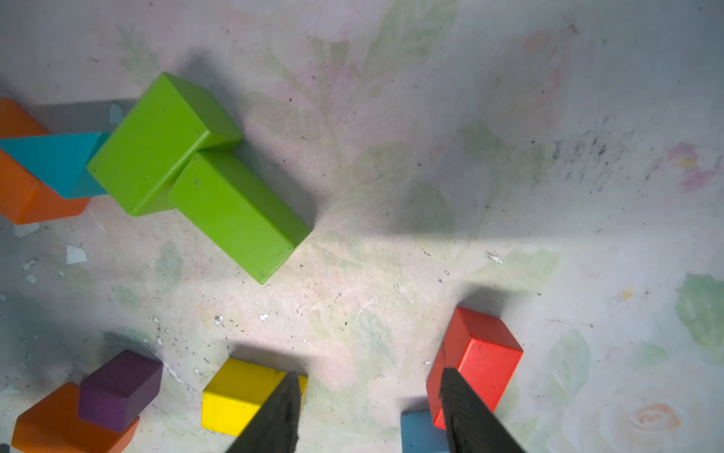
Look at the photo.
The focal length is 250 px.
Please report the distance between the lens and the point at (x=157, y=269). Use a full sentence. Seen from the camera, the point at (x=157, y=269) lies at a depth of 16.6 centimetres.
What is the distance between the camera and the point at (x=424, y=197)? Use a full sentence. The z-distance from the camera to the point at (x=424, y=197) is 14.4 centimetres.
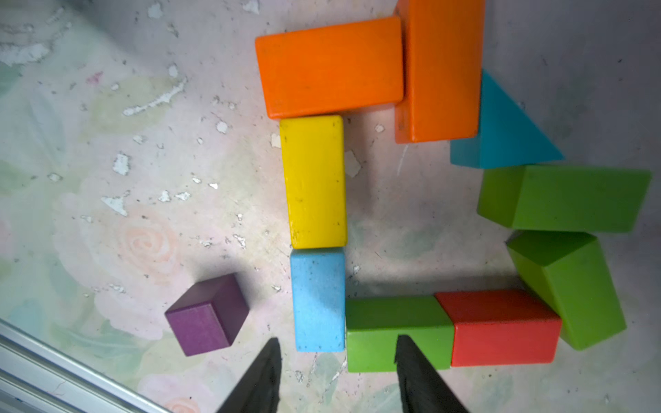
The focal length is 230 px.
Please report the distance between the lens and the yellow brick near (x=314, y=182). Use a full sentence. Seen from the camera, the yellow brick near (x=314, y=182) lies at a depth of 10.8 centimetres.
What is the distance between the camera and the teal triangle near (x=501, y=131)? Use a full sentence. The z-distance from the camera to the teal triangle near (x=501, y=131) is 10.2 centimetres.
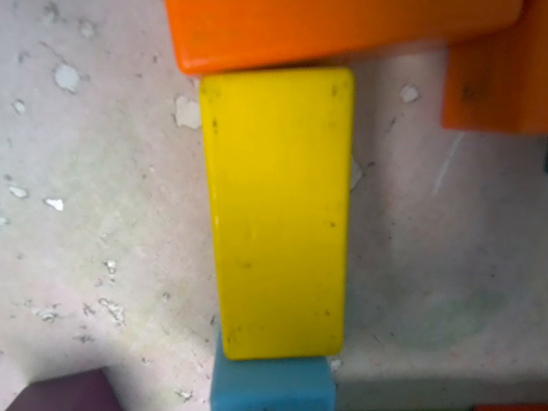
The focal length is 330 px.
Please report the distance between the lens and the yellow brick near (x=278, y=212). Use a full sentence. Seen from the camera, the yellow brick near (x=278, y=212) lies at a depth of 6.6 centimetres.
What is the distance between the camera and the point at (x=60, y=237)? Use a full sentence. The z-distance from the camera to the point at (x=60, y=237) is 9.4 centimetres.
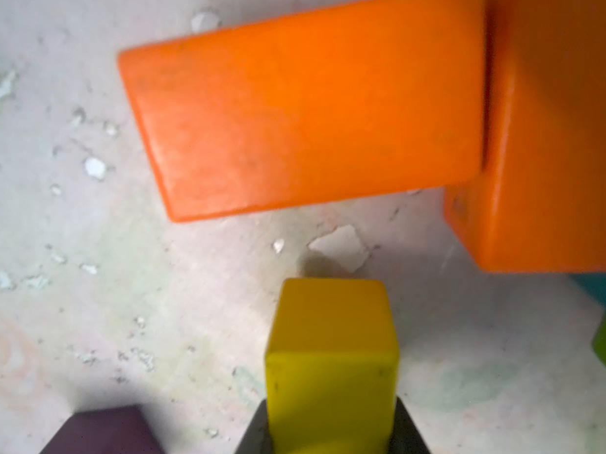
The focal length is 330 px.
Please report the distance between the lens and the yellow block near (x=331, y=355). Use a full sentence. Seen from the camera, the yellow block near (x=331, y=355) lies at a depth of 6.7 centimetres.
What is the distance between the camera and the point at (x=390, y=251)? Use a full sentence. The z-distance from the camera to the point at (x=390, y=251) is 9.5 centimetres.
